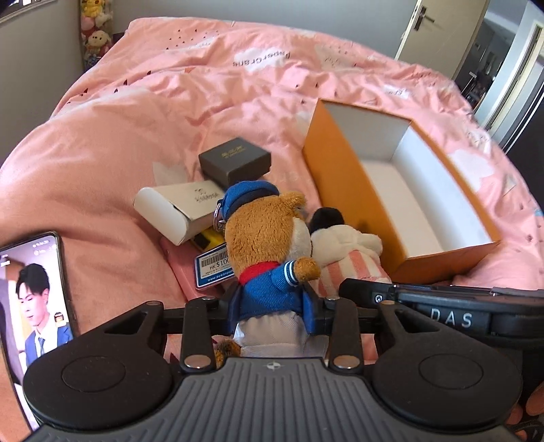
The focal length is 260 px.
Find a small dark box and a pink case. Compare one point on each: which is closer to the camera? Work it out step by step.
Small dark box: pixel (237, 160), depth: about 32.7 cm
Pink case: pixel (180, 257), depth: about 23.5 cm
Compare the depths: 23.5 < 32.7
Closer: pink case
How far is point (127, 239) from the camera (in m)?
0.188
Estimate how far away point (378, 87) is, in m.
0.776
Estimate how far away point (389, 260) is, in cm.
22.7
